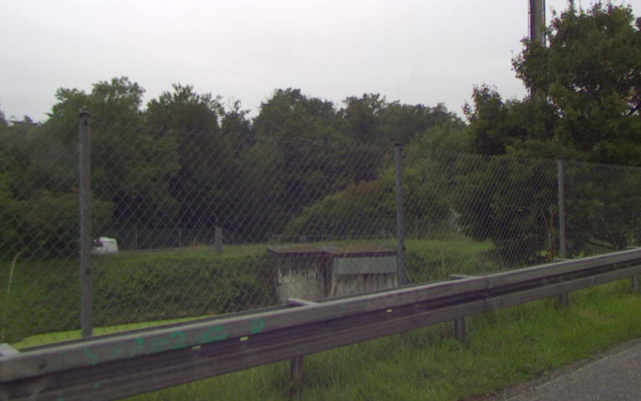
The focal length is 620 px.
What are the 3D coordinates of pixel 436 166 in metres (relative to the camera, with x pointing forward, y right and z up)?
(57.46, 10.46, 2.98)

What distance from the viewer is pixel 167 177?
73975 mm

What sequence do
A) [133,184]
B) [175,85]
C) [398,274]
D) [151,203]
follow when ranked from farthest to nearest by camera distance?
[175,85] → [151,203] → [133,184] → [398,274]

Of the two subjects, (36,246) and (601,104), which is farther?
(36,246)

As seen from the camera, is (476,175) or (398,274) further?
(398,274)

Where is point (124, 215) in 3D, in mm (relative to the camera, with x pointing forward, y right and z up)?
(63800, -20367, -1501)

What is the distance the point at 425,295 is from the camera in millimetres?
42987

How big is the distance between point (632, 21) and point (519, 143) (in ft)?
19.5

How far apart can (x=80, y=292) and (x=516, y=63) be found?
2783 cm

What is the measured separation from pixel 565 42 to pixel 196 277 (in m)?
28.6

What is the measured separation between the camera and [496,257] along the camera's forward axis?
59.3 ft

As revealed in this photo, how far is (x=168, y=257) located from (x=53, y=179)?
24903 mm

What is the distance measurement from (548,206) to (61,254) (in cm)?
3217

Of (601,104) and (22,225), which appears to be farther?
(22,225)

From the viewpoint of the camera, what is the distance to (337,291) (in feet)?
133

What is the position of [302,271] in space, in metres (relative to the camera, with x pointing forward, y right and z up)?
(41.37, -1.20, -4.50)

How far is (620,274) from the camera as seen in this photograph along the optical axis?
23.7 ft

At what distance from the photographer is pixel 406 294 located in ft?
142

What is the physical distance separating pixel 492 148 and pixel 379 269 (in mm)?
22826

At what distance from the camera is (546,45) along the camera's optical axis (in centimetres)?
1884

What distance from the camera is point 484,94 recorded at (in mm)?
18567

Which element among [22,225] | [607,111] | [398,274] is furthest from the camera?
[398,274]

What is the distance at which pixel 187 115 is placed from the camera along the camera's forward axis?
72.3 meters
